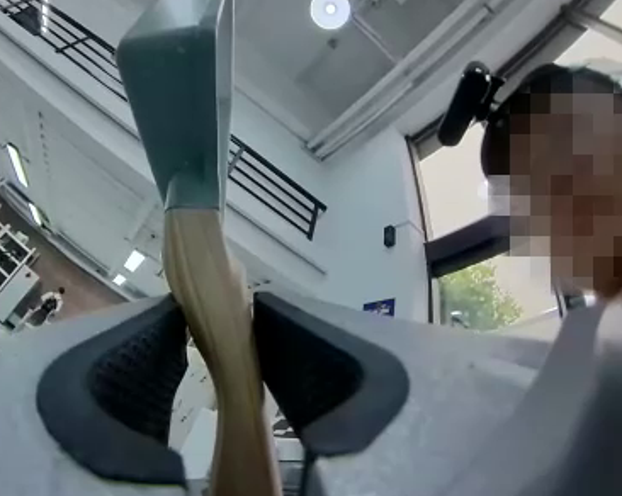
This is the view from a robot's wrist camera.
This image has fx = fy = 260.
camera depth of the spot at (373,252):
2.69 m
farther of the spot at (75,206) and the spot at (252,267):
the spot at (75,206)
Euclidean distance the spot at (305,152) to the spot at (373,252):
2.18 m
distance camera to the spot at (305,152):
4.05 m
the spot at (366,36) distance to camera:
3.05 m
